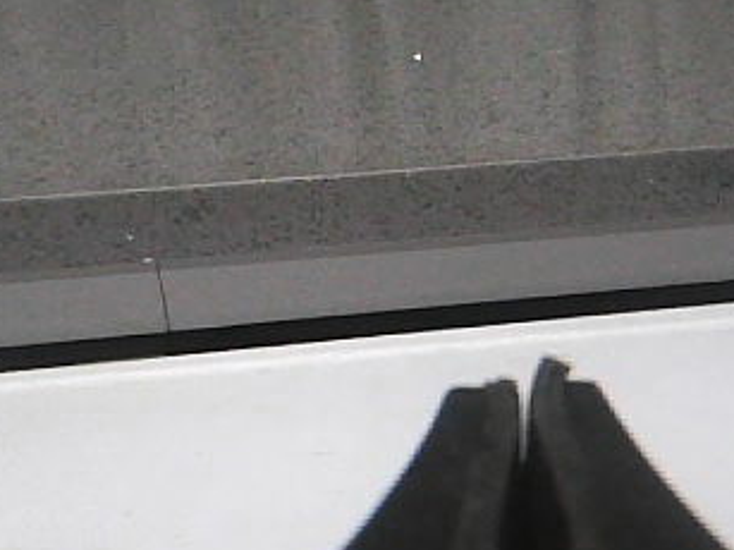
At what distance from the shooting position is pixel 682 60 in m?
0.66

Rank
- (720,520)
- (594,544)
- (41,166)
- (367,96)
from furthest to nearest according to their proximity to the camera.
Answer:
(367,96) → (41,166) → (720,520) → (594,544)

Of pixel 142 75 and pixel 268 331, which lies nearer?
pixel 268 331

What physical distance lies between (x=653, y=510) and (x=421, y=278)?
20.02 inches

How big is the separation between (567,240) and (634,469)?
0.50 m

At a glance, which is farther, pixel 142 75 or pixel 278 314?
pixel 142 75

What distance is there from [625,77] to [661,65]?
30 mm

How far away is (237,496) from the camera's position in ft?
1.69

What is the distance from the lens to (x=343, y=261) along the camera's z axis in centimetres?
59.1

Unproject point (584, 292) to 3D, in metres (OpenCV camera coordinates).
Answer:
(0.114, 0.010, 0.610)

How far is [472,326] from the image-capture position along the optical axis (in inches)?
24.30

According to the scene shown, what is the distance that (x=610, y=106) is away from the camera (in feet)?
2.00

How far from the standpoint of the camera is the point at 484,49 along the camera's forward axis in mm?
697

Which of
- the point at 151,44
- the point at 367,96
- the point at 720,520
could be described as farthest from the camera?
the point at 151,44

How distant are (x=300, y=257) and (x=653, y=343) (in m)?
0.18

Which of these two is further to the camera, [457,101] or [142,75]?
[142,75]

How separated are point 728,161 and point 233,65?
0.30 metres

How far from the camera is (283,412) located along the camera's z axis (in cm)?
56.2

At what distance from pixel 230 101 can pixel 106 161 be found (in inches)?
3.39

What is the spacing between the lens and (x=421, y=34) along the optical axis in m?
0.72

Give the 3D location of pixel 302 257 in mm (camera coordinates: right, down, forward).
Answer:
(-31, -9, 587)

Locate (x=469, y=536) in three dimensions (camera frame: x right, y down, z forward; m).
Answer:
(0.008, 0.020, 0.090)

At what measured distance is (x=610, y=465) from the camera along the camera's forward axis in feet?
0.33
